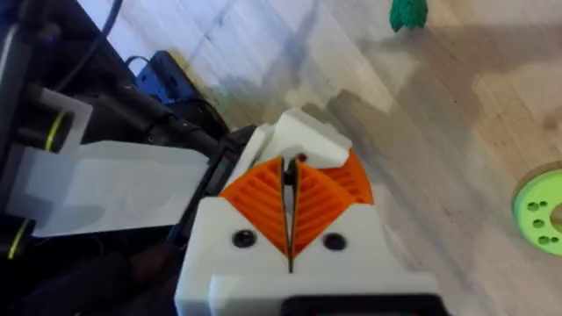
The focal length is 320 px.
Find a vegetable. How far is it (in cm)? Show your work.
Position in the image: (408, 13)
Opposite edges: (389, 16), (426, 16)
Size in the image = 426 − 389 = 37 px
Real size ≈ 3.4 cm
Depth = focal length × real size ÷ size in the image = 320 × 3.4 ÷ 37 = 29.4 cm
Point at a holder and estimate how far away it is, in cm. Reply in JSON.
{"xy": [525, 216], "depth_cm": 31.9}
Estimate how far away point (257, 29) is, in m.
0.385
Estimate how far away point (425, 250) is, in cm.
38.8
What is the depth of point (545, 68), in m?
0.297
